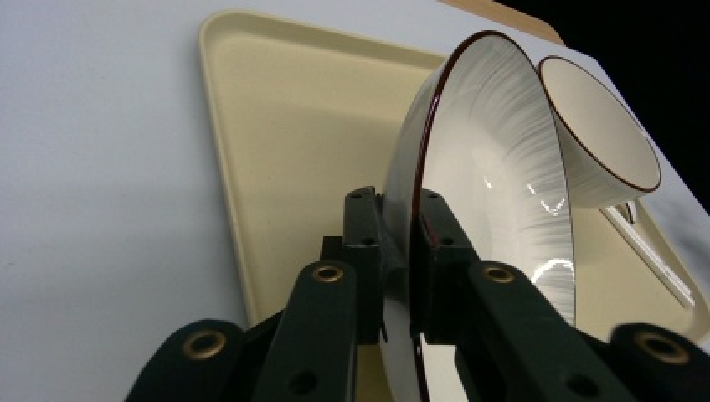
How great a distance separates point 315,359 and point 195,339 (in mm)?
22

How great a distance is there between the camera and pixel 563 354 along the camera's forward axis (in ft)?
0.175

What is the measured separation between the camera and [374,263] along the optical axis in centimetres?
8.1

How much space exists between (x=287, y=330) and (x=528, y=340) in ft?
0.125

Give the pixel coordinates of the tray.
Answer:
(302, 126)

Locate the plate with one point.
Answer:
(493, 168)

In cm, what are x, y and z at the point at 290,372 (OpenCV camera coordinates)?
(-0.9, 2.4, 5.1)

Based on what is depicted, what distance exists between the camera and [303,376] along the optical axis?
0.169 ft

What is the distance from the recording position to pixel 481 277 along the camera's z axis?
72mm

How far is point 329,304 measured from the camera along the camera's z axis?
2.56 inches

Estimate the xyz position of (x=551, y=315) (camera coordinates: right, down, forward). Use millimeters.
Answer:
(34, 20, 62)

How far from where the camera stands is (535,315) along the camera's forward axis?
0.062 metres

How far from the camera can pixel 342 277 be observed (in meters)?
0.073

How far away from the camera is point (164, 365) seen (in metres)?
0.054
